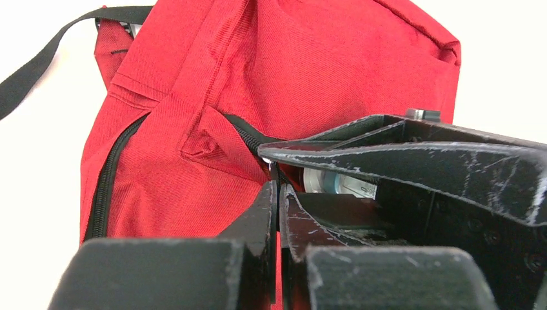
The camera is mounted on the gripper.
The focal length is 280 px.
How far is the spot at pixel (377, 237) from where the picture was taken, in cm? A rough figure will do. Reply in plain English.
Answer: Maybe 13 centimeters.
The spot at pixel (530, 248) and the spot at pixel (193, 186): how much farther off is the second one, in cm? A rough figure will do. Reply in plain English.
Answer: Something like 11 centimeters.
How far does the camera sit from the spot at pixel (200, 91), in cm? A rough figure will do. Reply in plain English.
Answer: Approximately 20 centimeters.
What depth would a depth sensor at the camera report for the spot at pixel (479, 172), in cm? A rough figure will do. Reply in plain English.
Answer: That's 9 centimeters.
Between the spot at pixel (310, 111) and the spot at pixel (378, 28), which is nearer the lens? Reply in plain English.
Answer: I'd say the spot at pixel (310, 111).
